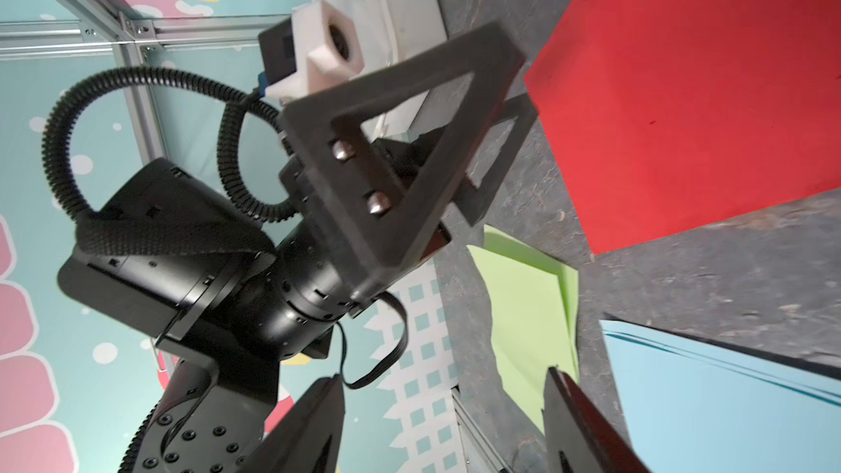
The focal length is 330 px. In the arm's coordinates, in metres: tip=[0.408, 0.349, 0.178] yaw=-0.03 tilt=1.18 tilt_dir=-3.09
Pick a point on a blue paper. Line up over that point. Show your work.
Blue paper: pixel (757, 436)
Going straight down, the gripper lands at: (774, 262)
Offset right in the image ≈ 0.031 m, after correcting for the viewing angle (in raw pixels, the point is left of the landing spot)
Offset up in the image ≈ -0.083 m
Image right, in the arm's axes = (cos(yaw), sin(yaw)) = (cos(-0.03), sin(-0.03)) = (1.000, -0.030)
Image up, in the arm's axes = (-sin(yaw), cos(yaw)) = (0.030, 1.000)
Move = offset right × image right + offset up × image up = 0.031 × (1.000, -0.030) + (-0.083) × (0.030, 1.000) = (0.029, -0.084) m
Target = tip + move = (0.408, 0.349) + (0.029, -0.084) = (0.437, 0.265) m
Length of the move = √(0.029² + (-0.084)²) = 0.089 m
Lined up before the move (within 0.02 m)? 0.089 ≥ 0.02, so no
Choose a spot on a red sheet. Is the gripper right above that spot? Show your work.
Red sheet: pixel (718, 78)
Going straight down, the gripper lands at: (774, 262)
Offset right in the image ≈ -0.049 m
Offset up in the image ≈ 0.066 m
Image right, in the arm's axes = (cos(yaw), sin(yaw)) = (cos(-0.03), sin(-0.03)) = (1.000, -0.030)
Image up, in the arm's axes = (-sin(yaw), cos(yaw)) = (0.030, 1.000)
Move = offset right × image right + offset up × image up = -0.049 × (1.000, -0.030) + 0.066 × (0.030, 1.000) = (-0.047, 0.067) m
Target = tip + move = (0.408, 0.349) + (-0.047, 0.067) = (0.361, 0.416) m
Length of the move = √((-0.047)² + 0.067²) = 0.082 m
Lined up (within 0.02 m)? 0.082 ≥ 0.02, so no
